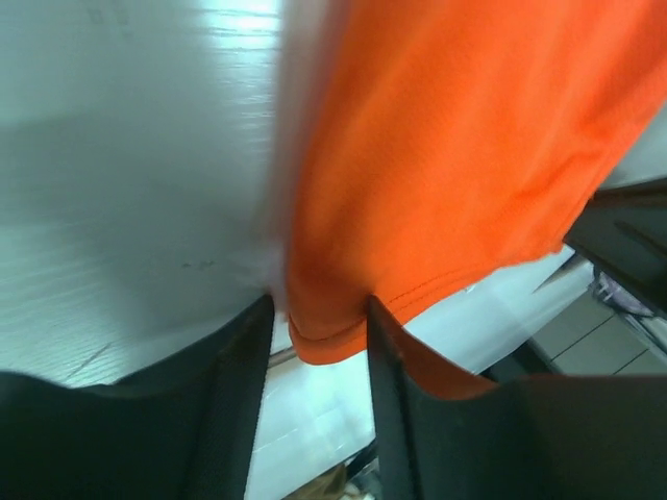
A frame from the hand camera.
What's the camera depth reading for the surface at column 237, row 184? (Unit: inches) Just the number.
3.8

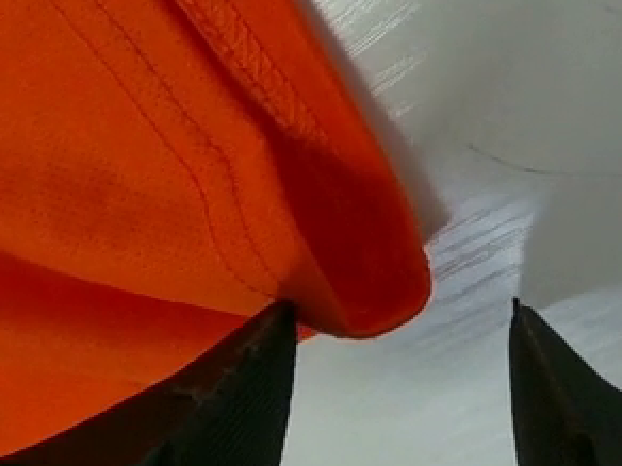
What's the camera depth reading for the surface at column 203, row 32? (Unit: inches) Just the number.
5.4

